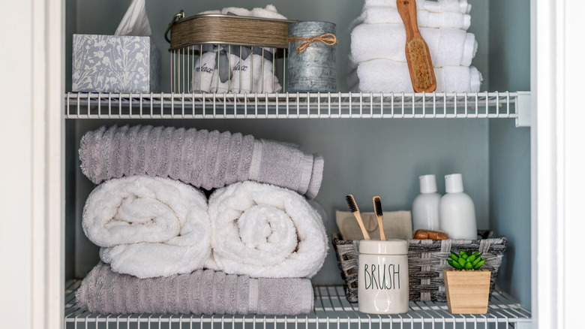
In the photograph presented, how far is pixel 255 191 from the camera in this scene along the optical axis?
103 centimetres

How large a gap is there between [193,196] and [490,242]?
561 mm

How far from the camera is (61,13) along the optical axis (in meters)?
0.85

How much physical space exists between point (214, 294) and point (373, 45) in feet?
1.78

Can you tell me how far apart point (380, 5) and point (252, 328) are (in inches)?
29.3

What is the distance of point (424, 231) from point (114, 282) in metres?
0.59

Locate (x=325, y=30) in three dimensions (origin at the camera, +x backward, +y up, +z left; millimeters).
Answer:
(-1007, 238, -59)

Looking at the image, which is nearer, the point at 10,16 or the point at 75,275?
the point at 10,16

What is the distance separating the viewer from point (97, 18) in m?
1.29

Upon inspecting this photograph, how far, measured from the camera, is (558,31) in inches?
33.8

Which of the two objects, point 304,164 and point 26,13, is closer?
point 26,13

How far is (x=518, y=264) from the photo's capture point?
110cm

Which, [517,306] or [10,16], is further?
[517,306]

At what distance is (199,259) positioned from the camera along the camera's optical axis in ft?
3.30

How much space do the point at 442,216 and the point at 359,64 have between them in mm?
350

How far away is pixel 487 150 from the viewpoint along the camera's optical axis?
1307mm

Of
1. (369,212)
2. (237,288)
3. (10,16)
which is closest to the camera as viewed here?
(10,16)

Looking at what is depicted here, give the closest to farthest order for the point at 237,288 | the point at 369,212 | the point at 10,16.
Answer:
1. the point at 10,16
2. the point at 237,288
3. the point at 369,212

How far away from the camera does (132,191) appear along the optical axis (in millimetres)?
1024

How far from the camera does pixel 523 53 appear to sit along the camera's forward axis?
1.06 meters

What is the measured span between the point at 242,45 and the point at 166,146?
232 mm

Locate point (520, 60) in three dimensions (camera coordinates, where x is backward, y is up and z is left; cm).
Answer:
(-108, 20, -43)

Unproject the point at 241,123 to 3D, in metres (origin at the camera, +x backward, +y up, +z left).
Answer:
(-1.29, 0.09, 0.12)
